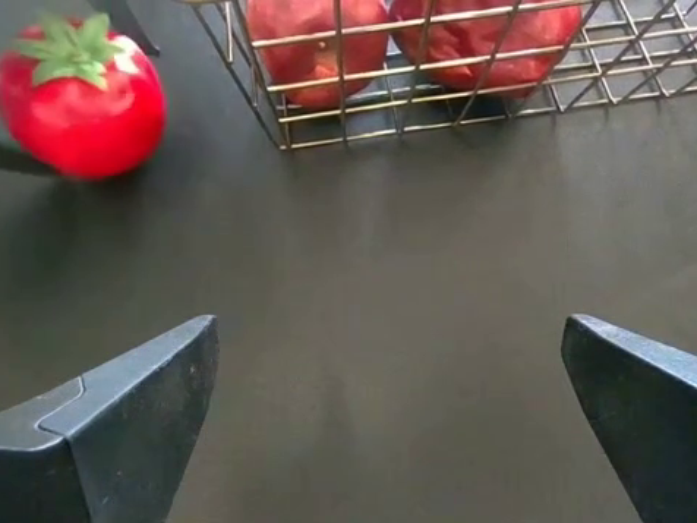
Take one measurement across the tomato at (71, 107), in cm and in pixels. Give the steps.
Actual span ~ 6.5 cm
Endpoints: (29, 150), (135, 44)
Span in the image = sqrt((135 - 29)**2 + (150 - 44)**2) = 150 px
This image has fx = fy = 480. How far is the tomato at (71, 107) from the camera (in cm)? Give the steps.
Depth = focal length * actual span / span in the image = 480 * 6.5 / 150 = 20.8 cm
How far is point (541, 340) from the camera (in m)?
0.213
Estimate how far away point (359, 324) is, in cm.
21.8
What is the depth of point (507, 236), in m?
0.231
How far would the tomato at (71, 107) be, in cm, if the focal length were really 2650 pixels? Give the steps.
Depth = focal length * actual span / span in the image = 2650 * 6.5 / 150 = 114.8 cm
